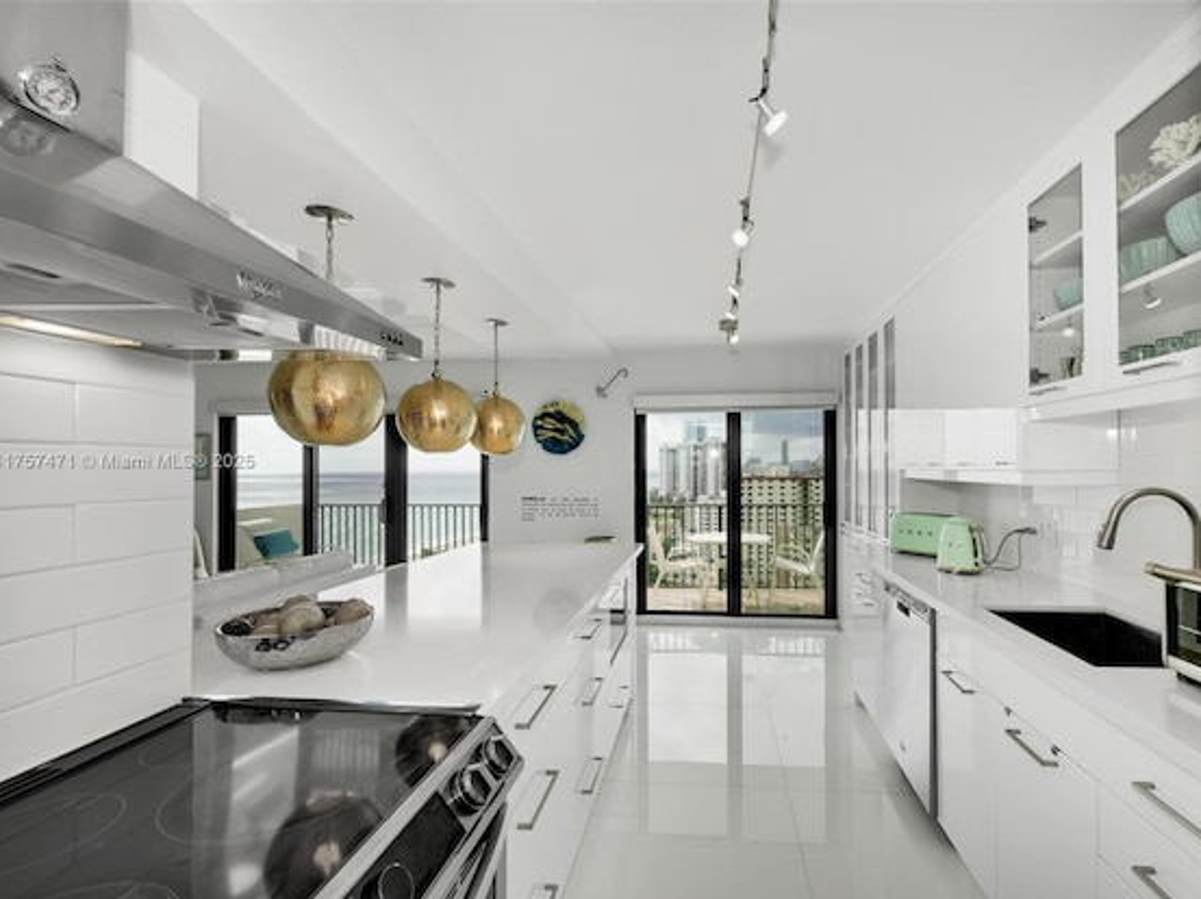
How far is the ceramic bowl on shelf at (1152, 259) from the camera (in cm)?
167.7
